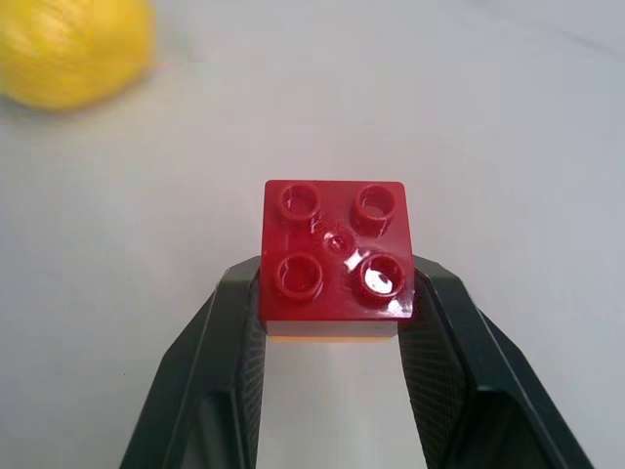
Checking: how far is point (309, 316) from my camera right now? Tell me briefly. From the viewpoint of this photo, point (309, 316) is 3.0 inches away.
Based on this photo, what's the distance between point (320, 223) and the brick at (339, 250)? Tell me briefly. The brick at (339, 250) lies at a distance from point (320, 223) of about 0.3 inches.
